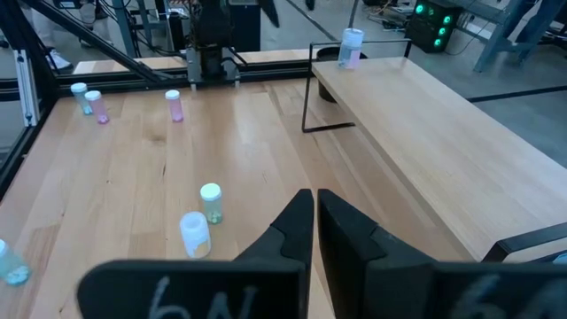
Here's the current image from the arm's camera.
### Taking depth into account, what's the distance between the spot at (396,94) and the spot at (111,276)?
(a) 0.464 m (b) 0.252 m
a

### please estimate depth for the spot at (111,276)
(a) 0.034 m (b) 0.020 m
a

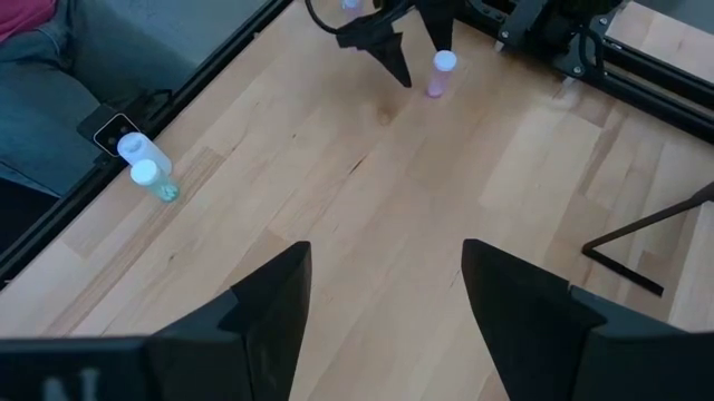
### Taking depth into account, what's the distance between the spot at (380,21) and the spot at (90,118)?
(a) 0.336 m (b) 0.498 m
a

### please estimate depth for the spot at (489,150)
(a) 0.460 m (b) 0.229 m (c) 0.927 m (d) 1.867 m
a

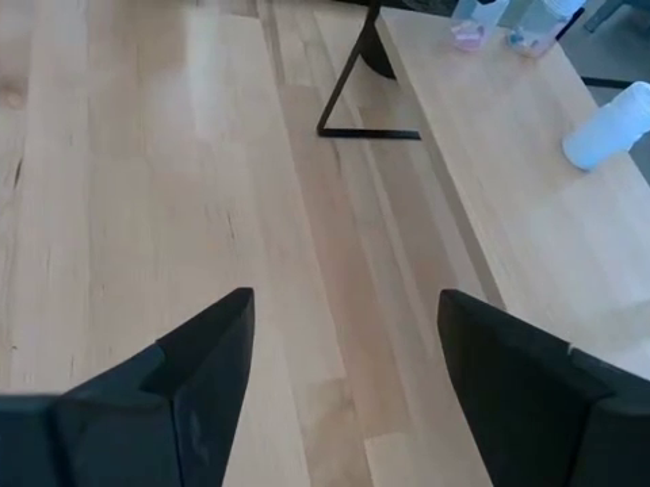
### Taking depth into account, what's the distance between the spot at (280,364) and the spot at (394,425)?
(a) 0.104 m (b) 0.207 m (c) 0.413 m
a

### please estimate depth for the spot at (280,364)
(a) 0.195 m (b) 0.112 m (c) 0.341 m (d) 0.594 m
c

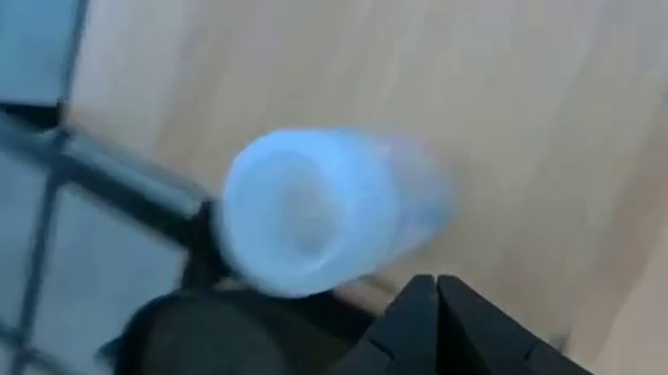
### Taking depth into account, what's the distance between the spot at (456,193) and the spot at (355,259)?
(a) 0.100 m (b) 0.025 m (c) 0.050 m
c

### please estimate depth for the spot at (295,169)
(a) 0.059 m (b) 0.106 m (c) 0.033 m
b

